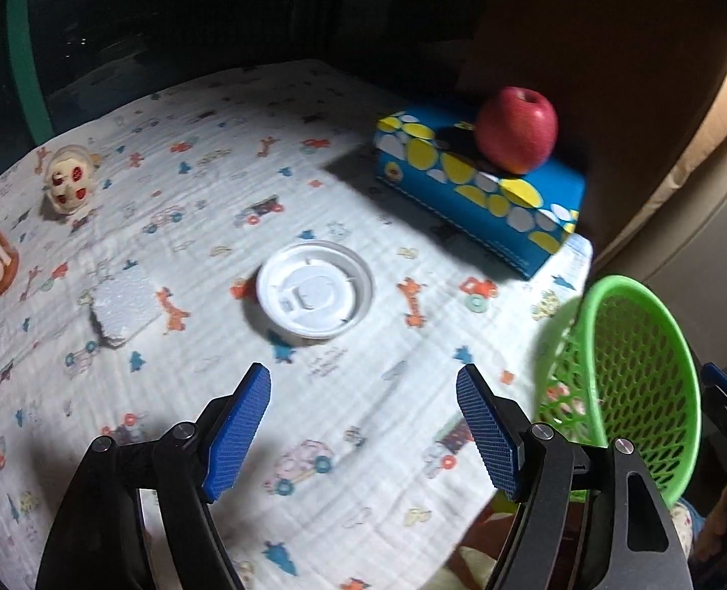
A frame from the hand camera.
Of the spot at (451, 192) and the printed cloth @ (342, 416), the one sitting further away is the spot at (451, 192).
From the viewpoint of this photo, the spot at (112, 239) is 260 mm away.
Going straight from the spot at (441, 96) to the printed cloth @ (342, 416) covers 401 mm.
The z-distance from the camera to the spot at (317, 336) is 229 mm.
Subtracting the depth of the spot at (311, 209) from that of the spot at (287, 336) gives -75 mm.
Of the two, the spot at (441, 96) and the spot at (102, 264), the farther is the spot at (441, 96).
